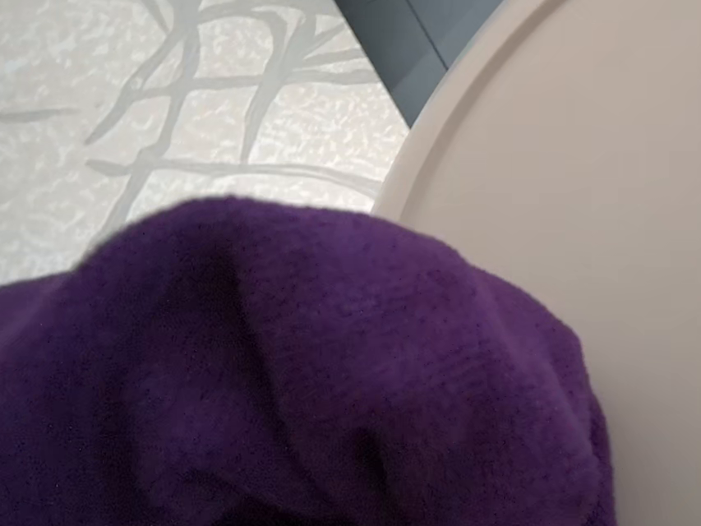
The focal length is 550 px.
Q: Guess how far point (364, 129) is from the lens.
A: 30.2in
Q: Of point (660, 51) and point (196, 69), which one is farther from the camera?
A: point (196, 69)
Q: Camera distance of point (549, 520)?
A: 2.5in
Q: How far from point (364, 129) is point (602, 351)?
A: 27.4in
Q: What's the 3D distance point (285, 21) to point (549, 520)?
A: 30.3in
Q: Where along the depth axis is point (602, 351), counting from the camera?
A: 3.8in
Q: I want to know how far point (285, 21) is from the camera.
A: 29.6in
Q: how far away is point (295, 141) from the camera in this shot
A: 29.0in
